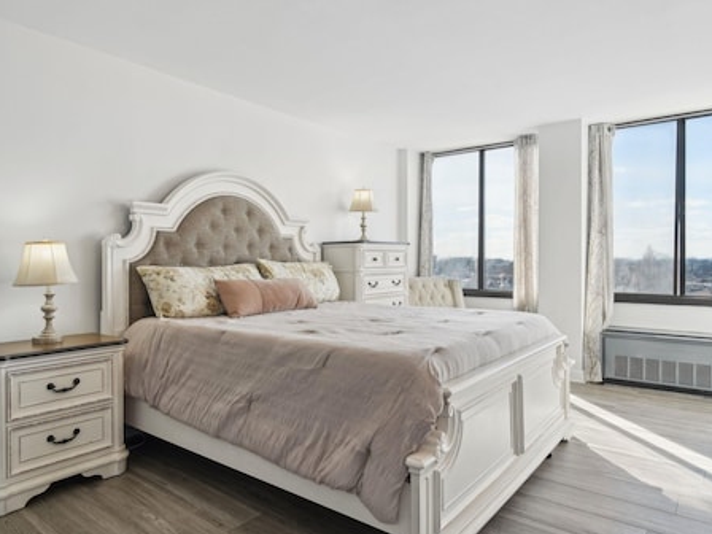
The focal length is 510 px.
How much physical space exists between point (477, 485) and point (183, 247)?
2.36 meters

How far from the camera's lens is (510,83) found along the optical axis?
380 cm

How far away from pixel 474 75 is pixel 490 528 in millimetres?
2825

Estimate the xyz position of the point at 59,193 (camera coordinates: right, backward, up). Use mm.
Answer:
(-1726, -2875, 429)

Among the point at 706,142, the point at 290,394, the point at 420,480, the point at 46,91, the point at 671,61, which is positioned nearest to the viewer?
the point at 420,480

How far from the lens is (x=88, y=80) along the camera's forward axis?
3012 mm

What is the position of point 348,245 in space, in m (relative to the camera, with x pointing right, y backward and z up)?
(-0.07, -4.54, 0.19)

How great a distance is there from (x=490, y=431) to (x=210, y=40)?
8.41ft

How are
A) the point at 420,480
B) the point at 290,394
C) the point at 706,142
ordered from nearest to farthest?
the point at 420,480 → the point at 290,394 → the point at 706,142

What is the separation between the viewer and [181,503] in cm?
234

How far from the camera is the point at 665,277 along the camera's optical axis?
4.88 m

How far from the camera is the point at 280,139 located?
14.5 ft

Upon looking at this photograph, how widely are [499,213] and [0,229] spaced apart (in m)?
4.74

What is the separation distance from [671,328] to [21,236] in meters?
5.20

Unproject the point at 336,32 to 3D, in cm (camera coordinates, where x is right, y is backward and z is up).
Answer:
(-12, -287, 131)

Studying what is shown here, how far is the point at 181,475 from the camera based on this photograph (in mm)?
2649

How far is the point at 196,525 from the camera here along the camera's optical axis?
7.03ft

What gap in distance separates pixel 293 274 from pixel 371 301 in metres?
0.94

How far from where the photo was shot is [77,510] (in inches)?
88.0

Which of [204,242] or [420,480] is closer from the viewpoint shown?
[420,480]

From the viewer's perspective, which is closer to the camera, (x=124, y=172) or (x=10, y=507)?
(x=10, y=507)

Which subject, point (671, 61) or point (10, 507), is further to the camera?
point (671, 61)

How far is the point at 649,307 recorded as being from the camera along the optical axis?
4.94 metres
